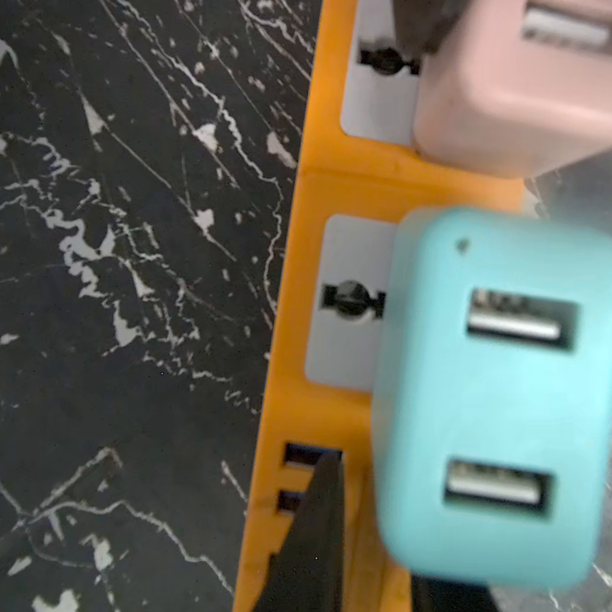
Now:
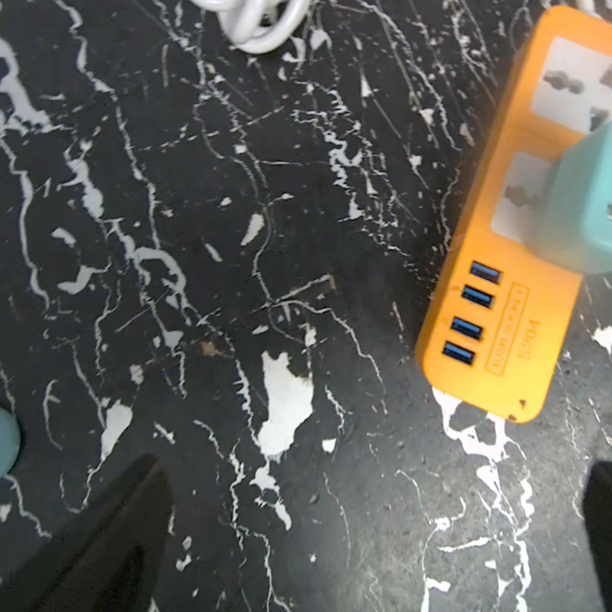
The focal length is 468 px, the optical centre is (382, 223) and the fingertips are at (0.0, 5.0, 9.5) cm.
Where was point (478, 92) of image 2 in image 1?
[283, 73]
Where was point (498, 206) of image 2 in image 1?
[313, 324]
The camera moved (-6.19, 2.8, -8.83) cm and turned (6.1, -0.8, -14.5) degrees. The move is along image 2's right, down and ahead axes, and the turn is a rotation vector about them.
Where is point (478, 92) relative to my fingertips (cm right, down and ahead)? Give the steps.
Same point in image 1: (283, 73)
Lens distortion: small
Without the rotation = (283, 73) rotated by (-6.1, 0.8, 14.5) degrees = (326, 108)
Parallax in x = 326 - 478 = -152 px
Pixels from centre = 326 - 382 = -56 px
Depth = (focal length * move right - pixels from centre * move ahead) / parallax = (468 * (-6.19) - (-56) * (-8.83)) / (-152) = (-2896.92 - 494.48) / (-152) = -3391.4 / (-152) = 22.3 cm
Right of the camera ≈ 4.6 cm
Down from the camera ≈ -5.8 cm
Offset = (right, down, depth) - fingertips = (4.6, -5.8, 22.3) - (0.0, 5.0, 9.5) = (4.6, -10.8, 12.8) cm
Between the fingers? no
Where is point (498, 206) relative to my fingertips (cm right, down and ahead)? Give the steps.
Same point in image 1: (313, 324)
Lens distortion: small
Without the rotation = (313, 324) rotated by (-6.1, 0.8, 14.5) degrees = (288, 356)
Parallax in x = 288 - 498 = -210 px
Pixels from centre = 288 - 382 = -94 px
Depth = (focal length * move right - pixels from centre * move ahead) / parallax = (468 * (-6.19) - (-94) * (-8.83)) / (-210) = (-2896.92 - 830.02) / (-210) = -3726.94 / (-210) = 17.7 cm
Right of the camera = (x - centre x) * depth / focal length = (498 - 382) * 17.7 / 468 = 4.4 cm
Down from the camera = (y - centre y) * depth / focal length = (206 - 223) * 17.7 / 468 = -0.6 cm
Offset = (right, down, depth) - fingertips = (4.4, -0.6, 17.7) - (0.0, 5.0, 9.5) = (4.4, -5.6, 8.2) cm
Between the fingers? no
